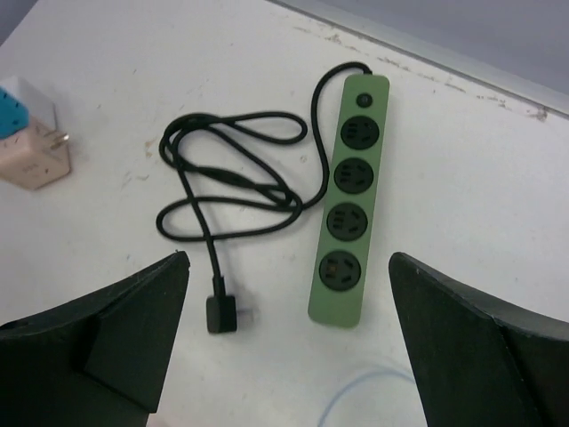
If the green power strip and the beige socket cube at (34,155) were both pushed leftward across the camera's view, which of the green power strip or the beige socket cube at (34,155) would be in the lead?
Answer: the beige socket cube
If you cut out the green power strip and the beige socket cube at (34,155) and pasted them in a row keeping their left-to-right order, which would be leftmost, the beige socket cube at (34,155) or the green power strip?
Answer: the beige socket cube
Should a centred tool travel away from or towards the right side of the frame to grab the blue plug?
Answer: away from
